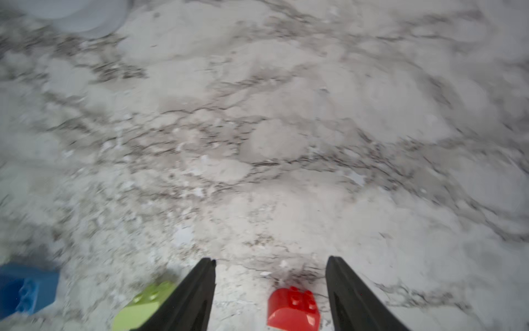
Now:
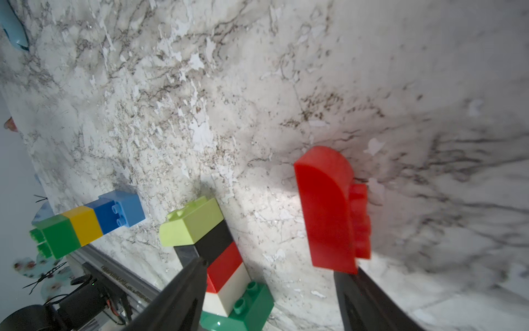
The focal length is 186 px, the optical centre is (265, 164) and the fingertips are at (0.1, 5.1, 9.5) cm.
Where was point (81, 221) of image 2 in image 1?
out of view
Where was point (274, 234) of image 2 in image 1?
[219, 313]
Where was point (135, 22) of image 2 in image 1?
[156, 148]
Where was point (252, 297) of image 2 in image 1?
out of view
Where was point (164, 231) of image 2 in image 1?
[121, 316]
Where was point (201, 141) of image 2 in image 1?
[180, 238]
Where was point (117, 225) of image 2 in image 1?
[14, 311]
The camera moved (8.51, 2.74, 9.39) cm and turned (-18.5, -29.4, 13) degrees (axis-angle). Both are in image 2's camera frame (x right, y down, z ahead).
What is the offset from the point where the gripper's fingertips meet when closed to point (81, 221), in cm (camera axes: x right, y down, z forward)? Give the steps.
In image 1: out of view, so can't triangulate
Depth by eye ~ 19.4 cm
Right of the camera ~ -19.4 cm
Down from the camera ~ 5.6 cm
Offset = (right, down, depth) - fingertips = (-19.4, 5.6, 19.4) - (0.1, 5.1, 9.5) = (-19.5, 0.5, 9.9) cm
Would the fingertips close on that exact spot? no
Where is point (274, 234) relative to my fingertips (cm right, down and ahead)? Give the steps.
In image 1: (219, 313)
Lens distortion: small
Corrected for the turn = (219, 313) rotated by (18.5, 29.4, -13) degrees = (341, 232)
Disparity in x = 341 - 274 = 67 px
Pixels from centre = 341 - 265 = 76 px
Depth = (focal length * move right - pixels from centre * move ahead) / disparity = (186 * 8.51 - 76 * 9.39) / 67 = (1582.86 - 713.64) / 67 = 869.22 / 67 = 13.0 cm
Right of the camera ~ 0.6 cm
Down from the camera ~ 4.6 cm
Offset = (right, down, depth) - fingertips = (0.6, 4.6, 13.0) - (0.1, 5.1, 9.5) = (0.5, -0.5, 3.5) cm
Would the fingertips close on that exact spot? no
